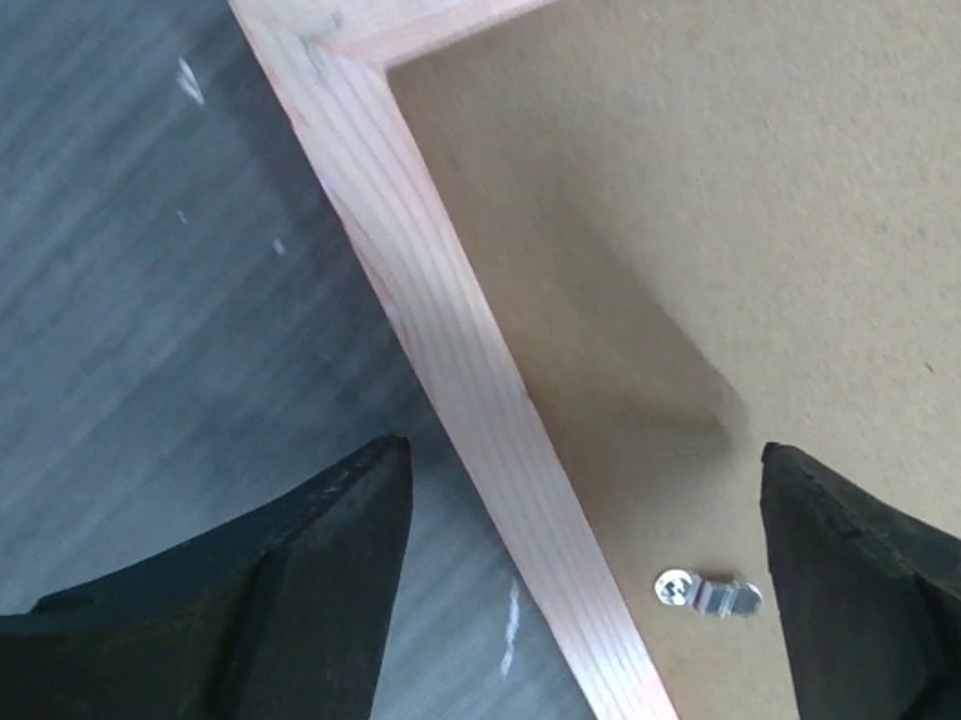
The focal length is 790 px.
**Need to know: does aligning with the small metal clip require a leftward move of the jaws?**
No

**Give me the depth of the small metal clip. A rough figure will do. Tell me briefly.**
Maybe 18 cm.

